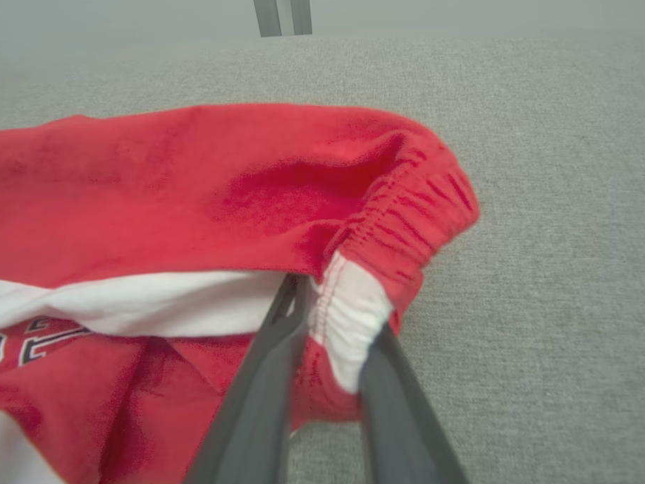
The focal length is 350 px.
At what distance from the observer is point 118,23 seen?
0.62 metres

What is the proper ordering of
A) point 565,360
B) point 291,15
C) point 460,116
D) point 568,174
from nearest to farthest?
point 565,360, point 568,174, point 460,116, point 291,15

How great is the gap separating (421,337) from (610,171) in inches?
5.82

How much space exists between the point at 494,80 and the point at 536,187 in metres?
0.11

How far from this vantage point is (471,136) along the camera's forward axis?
0.686ft

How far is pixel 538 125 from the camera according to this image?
0.21 m

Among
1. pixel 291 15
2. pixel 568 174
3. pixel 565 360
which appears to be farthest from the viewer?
pixel 291 15

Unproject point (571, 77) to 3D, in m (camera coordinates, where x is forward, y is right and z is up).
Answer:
(0.253, 0.182, 0.120)

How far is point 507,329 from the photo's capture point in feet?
0.45

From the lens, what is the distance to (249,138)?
0.11 metres

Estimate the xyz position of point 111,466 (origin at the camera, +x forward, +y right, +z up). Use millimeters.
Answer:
(110, -70, -75)

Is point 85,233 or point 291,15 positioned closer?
point 85,233

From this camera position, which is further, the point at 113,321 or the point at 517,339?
the point at 517,339

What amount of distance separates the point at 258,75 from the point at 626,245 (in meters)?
0.26

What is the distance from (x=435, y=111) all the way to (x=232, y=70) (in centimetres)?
16.9

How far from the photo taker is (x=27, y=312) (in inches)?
4.47

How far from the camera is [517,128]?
0.21 metres

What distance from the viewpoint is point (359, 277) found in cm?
7.9

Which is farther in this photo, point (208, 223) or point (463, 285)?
point (463, 285)

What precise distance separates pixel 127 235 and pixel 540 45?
1.135 feet

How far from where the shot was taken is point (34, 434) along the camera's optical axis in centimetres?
8.9

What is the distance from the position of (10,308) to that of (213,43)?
1.013ft

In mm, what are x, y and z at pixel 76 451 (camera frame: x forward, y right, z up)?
(95, -71, -61)
